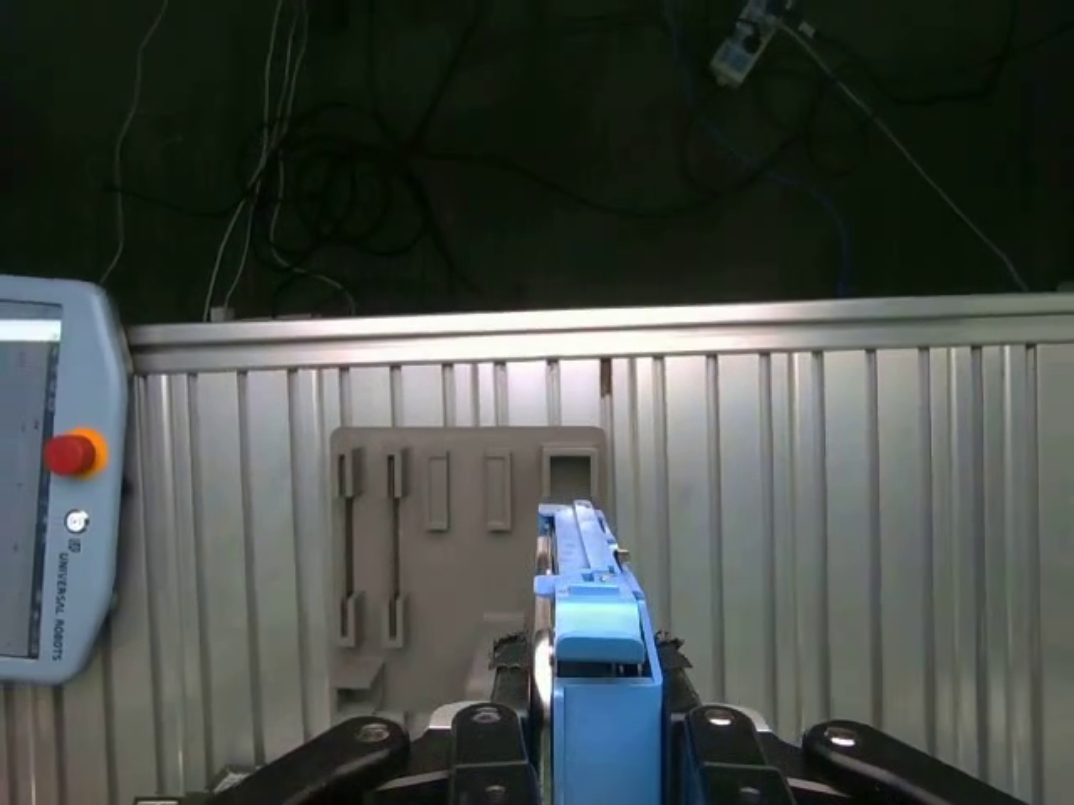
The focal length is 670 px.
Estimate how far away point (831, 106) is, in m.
1.30
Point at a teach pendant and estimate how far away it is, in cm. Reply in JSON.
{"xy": [51, 487], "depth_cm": 47.4}
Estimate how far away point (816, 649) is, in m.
0.50
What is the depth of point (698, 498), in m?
0.50
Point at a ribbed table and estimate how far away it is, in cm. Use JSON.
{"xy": [841, 503], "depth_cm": 49.8}
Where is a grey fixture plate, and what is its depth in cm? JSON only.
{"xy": [440, 572], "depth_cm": 49.8}
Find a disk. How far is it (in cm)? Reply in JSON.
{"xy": [579, 554], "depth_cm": 18.7}
